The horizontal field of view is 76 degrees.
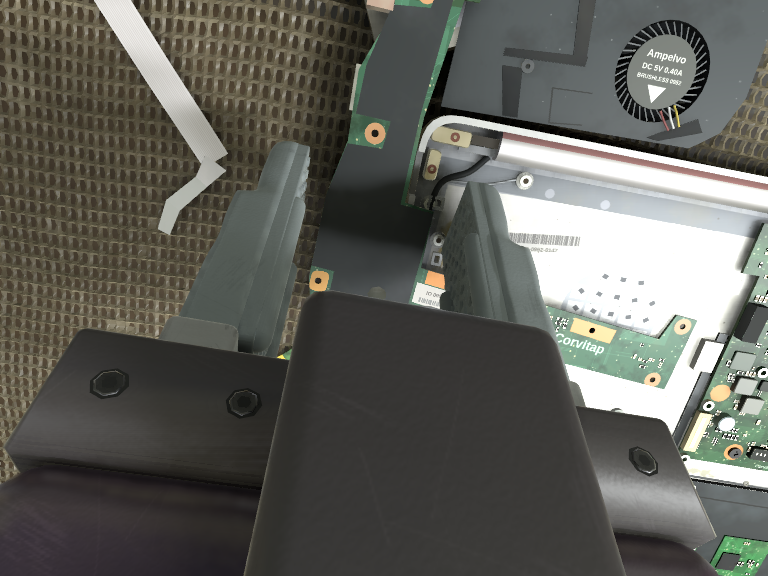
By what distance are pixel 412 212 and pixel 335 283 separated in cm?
3.5

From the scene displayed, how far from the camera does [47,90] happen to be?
0.542 feet

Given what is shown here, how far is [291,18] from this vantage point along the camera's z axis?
15.8 centimetres

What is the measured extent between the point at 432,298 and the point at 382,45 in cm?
8.2

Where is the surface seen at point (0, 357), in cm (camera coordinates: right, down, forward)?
(-15.5, 2.8, 19.9)

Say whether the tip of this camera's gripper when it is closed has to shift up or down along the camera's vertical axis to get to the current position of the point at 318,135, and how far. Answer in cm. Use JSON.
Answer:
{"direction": "up", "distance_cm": 2.6}

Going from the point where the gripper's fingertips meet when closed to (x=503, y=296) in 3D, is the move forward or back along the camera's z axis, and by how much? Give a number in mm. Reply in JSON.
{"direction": "back", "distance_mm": 43}

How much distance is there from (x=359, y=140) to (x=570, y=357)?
110 mm

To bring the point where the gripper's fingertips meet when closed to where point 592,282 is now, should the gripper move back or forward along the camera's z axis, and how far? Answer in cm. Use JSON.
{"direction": "forward", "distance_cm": 2.1}

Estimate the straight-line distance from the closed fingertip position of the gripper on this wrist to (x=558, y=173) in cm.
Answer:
6.1

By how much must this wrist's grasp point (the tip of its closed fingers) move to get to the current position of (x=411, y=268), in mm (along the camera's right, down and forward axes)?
(10, 21, 11)

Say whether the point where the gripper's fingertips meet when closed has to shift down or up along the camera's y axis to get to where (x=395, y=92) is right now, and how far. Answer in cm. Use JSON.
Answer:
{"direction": "up", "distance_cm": 3.2}

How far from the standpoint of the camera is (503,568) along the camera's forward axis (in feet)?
0.126

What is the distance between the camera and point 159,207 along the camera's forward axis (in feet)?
0.585

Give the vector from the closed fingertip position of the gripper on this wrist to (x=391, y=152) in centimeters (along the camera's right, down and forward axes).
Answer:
(0.3, -1.5, -0.2)

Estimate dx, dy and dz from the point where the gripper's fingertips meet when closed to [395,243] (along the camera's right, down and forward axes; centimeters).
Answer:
(0.5, 1.3, 0.8)

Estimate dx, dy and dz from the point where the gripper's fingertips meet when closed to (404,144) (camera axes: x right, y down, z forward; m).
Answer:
(0.007, -0.017, -0.002)

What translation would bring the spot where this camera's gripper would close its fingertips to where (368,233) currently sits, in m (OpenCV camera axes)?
(-0.004, 0.010, 0.006)

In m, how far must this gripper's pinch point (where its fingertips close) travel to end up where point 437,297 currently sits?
0.040

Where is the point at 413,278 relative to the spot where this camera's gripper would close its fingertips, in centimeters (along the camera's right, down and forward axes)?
(1.1, 2.4, 1.3)
